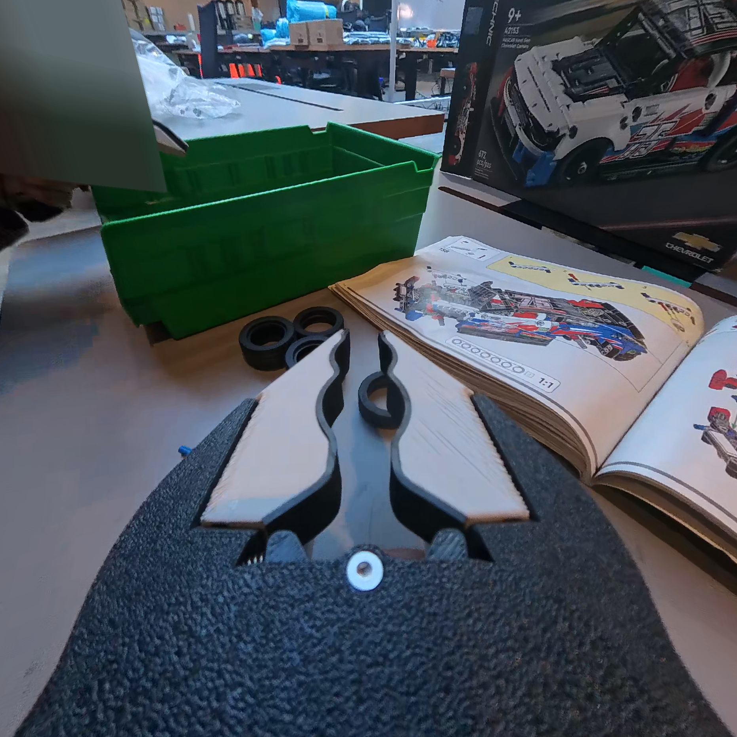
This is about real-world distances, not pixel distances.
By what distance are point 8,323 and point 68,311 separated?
1.84 inches

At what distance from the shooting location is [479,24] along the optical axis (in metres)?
0.453

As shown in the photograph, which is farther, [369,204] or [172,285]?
[369,204]

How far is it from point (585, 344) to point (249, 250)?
25.7 centimetres

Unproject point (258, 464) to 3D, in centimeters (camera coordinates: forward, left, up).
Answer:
(7.4, 2.6, -2.2)

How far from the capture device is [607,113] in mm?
378

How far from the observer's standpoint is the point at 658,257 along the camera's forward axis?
0.378 meters

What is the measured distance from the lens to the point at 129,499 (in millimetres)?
181

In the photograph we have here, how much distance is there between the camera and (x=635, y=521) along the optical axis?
0.565ft

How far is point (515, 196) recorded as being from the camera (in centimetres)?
51.3

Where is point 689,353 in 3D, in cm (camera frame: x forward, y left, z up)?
(23.4, -23.4, 1.1)

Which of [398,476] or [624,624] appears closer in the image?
[624,624]

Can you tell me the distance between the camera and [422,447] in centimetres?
7.9

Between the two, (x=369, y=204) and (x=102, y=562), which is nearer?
(x=102, y=562)

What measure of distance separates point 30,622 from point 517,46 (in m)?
0.712

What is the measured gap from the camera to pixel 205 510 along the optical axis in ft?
0.212

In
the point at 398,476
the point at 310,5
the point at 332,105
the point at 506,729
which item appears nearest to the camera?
the point at 506,729

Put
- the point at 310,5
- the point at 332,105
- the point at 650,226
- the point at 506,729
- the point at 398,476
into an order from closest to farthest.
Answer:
the point at 506,729 → the point at 398,476 → the point at 650,226 → the point at 332,105 → the point at 310,5

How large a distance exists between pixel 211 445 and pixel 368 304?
223mm

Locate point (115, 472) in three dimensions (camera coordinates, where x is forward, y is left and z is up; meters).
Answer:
(0.192, 0.152, -0.062)

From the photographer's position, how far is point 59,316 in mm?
297

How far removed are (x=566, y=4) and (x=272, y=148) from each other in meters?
0.382

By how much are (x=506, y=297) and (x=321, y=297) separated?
6.84 inches
